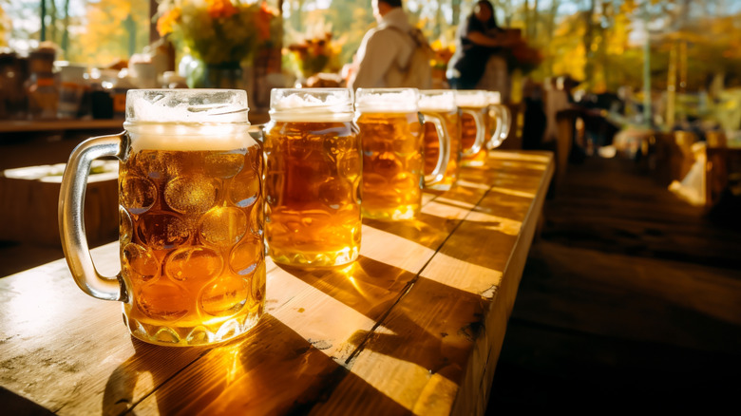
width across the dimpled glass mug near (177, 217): 161 mm
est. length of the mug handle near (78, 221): 120 mm
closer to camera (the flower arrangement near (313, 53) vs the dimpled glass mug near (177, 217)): the dimpled glass mug
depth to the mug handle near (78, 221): 628 mm
